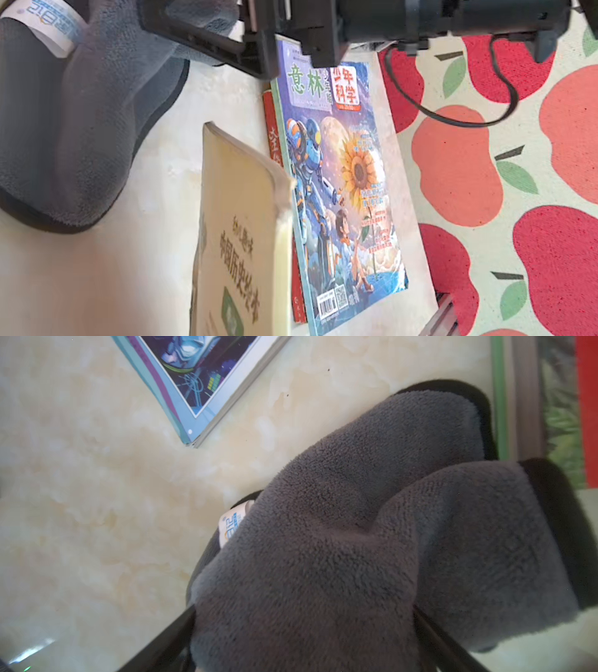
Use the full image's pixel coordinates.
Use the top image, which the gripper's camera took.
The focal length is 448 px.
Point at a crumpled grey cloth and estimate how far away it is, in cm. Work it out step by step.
Position in the image: (76, 109)
Endpoints: (14, 0), (175, 100)
Size in pixels = sqrt((175 - 14)**2 + (100 - 0)**2) = 190 px
True size ~ 11.8 cm
Distance = focal length * true size / size in pixels = 448 * 11.8 / 190 = 27.8 cm
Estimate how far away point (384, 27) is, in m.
0.200
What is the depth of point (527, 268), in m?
0.684
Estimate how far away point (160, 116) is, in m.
0.324
